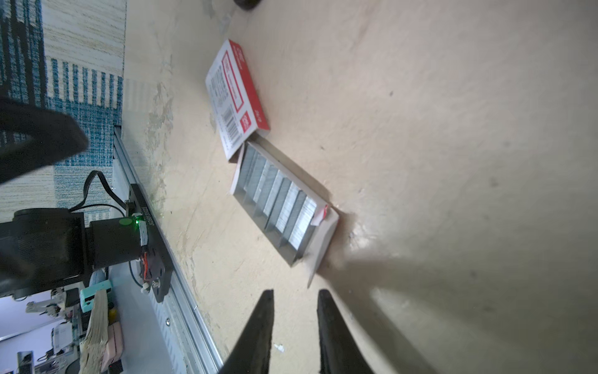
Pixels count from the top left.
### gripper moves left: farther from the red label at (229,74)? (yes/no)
no

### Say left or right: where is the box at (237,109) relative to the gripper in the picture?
left

